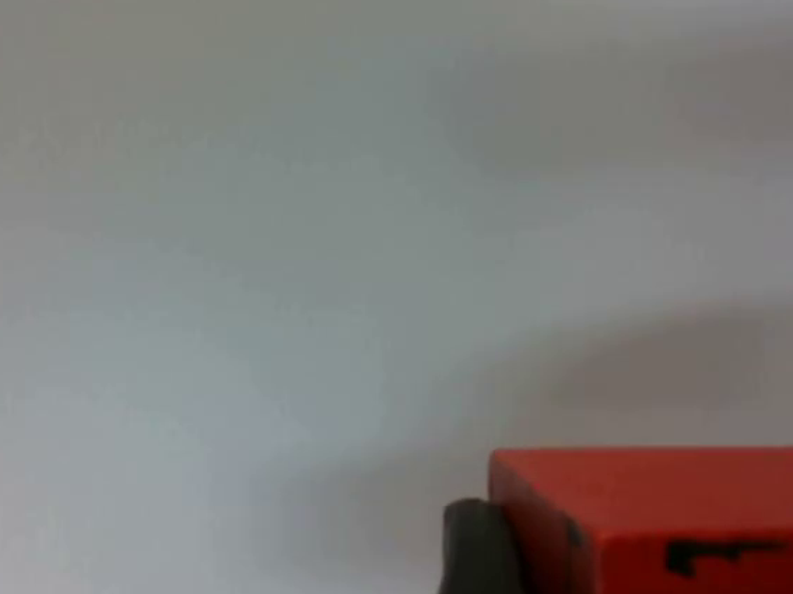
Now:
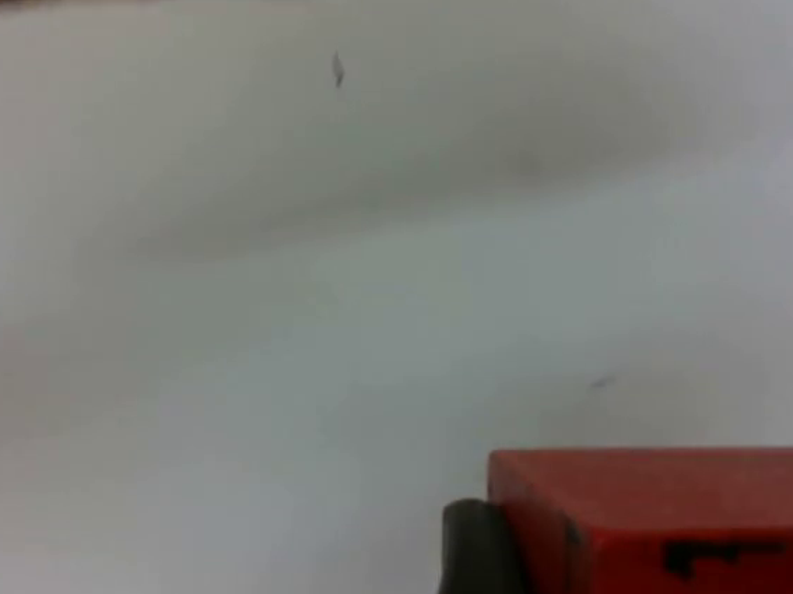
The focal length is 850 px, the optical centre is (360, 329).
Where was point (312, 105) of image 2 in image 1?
out of view
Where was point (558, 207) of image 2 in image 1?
out of view
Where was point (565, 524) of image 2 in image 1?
on the gripper
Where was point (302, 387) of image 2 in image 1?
[368, 150]
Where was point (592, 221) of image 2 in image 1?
out of view
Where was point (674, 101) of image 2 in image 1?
out of view
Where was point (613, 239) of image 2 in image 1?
out of view
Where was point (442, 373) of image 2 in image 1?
[682, 156]
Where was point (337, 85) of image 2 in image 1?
out of view
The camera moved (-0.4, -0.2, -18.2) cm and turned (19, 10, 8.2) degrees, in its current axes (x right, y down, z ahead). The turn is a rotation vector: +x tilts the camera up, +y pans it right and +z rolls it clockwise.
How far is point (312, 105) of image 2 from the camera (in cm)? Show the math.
Match in image 1: out of view, so can't triangulate
Depth by eye: about 37.7 cm
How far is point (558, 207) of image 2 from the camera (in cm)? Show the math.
Match in image 1: out of view, so can't triangulate
Depth by eye: about 38.7 cm
